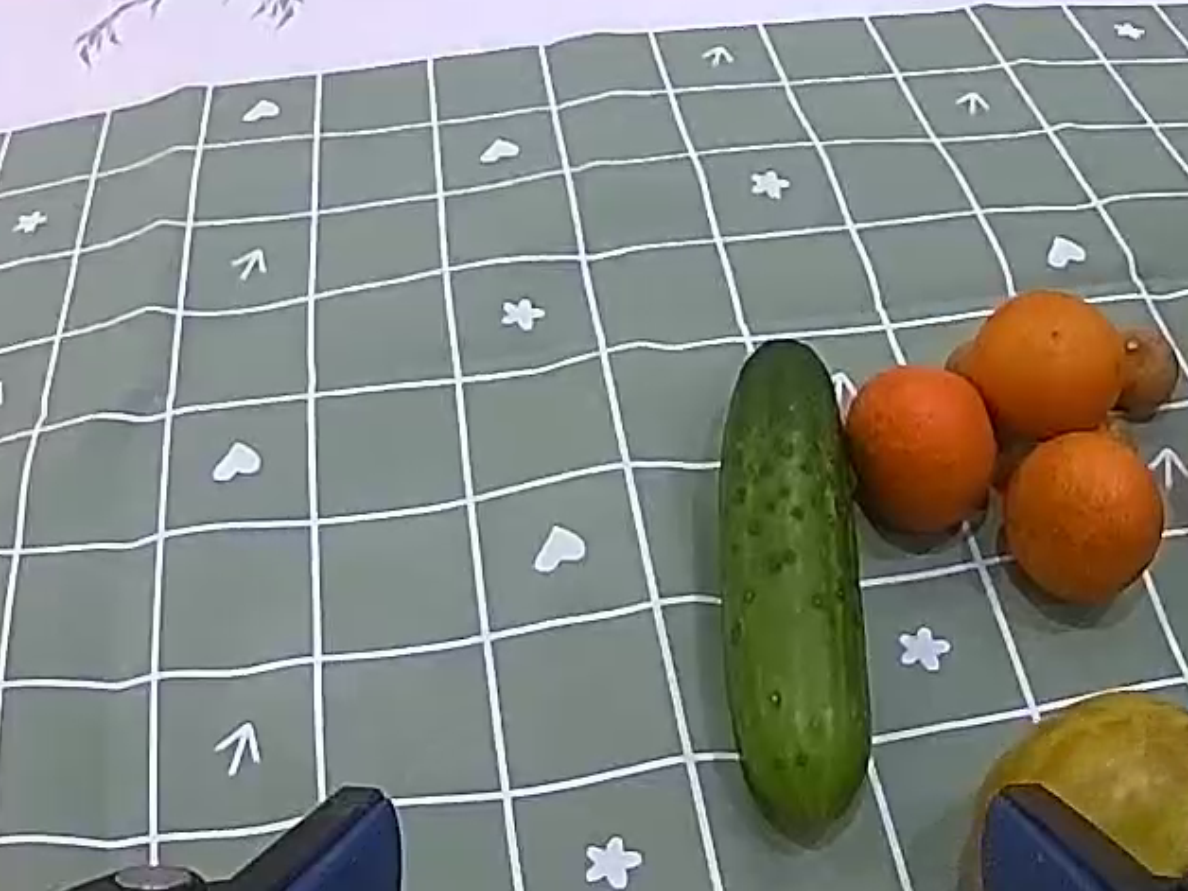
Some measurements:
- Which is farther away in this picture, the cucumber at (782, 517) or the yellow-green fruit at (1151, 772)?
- The cucumber, it's more distant.
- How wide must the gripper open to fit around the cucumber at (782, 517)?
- I'd put it at 3 centimetres.
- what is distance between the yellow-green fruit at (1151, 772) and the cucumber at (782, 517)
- My estimate is 12 centimetres.
